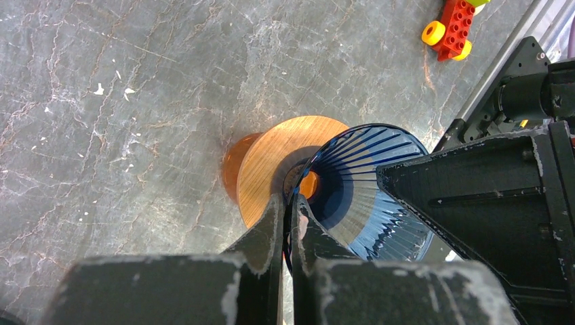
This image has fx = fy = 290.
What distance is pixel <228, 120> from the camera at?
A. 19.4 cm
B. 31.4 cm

B

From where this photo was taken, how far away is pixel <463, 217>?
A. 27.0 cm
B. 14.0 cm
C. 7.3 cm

B

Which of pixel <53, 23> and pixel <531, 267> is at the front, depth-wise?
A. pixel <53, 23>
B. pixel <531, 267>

B

